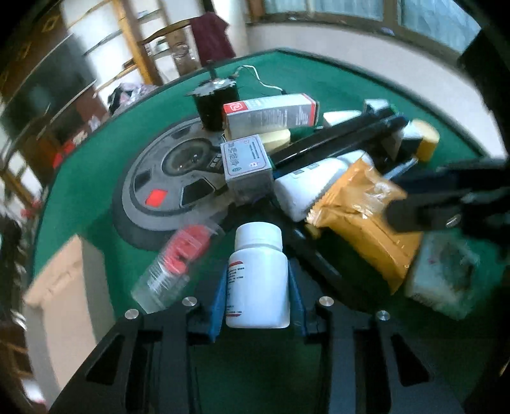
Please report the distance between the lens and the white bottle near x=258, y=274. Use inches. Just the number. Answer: 3.6
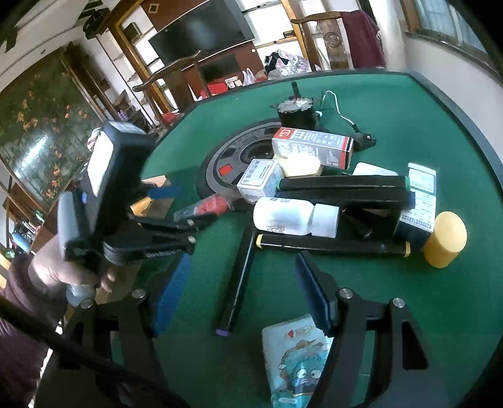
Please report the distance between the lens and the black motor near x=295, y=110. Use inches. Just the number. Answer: 9.5
